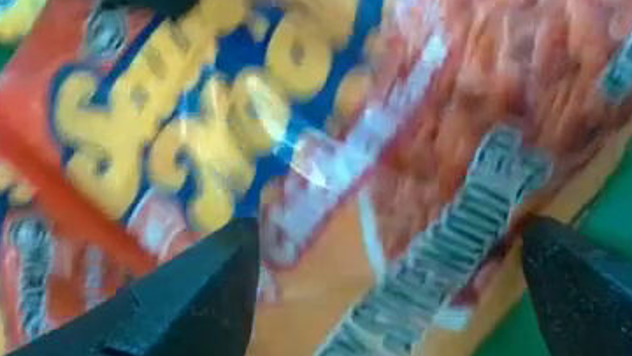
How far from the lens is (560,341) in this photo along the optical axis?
9.4 centimetres

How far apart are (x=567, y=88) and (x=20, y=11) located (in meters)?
0.197

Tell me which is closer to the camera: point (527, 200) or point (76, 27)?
point (527, 200)

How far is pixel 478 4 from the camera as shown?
0.317 ft

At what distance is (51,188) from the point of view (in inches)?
5.60

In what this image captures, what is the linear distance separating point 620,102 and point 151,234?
0.099 metres

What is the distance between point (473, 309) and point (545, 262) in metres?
0.018

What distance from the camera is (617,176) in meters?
0.104

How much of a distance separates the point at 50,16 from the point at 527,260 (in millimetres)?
122

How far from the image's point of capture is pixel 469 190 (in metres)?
0.102

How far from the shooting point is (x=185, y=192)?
125 mm

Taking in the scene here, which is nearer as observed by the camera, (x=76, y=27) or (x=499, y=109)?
(x=499, y=109)

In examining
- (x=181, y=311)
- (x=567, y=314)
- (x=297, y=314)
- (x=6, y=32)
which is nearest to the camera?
(x=181, y=311)

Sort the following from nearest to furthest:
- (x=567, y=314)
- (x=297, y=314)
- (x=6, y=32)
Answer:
(x=567, y=314) → (x=297, y=314) → (x=6, y=32)

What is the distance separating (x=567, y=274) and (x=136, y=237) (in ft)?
0.305

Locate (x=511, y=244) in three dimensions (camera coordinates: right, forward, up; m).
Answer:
(0.037, 0.106, -0.012)

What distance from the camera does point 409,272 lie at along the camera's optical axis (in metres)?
0.109

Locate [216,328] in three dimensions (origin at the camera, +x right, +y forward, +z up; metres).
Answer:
(-0.014, 0.082, -0.021)

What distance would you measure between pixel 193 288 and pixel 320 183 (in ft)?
0.135

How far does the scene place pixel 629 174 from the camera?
10.2 cm

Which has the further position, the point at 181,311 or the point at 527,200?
the point at 527,200

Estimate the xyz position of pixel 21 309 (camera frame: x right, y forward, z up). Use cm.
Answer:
(-7.9, 16.1, -3.5)

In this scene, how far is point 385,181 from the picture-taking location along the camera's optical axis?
0.352 ft
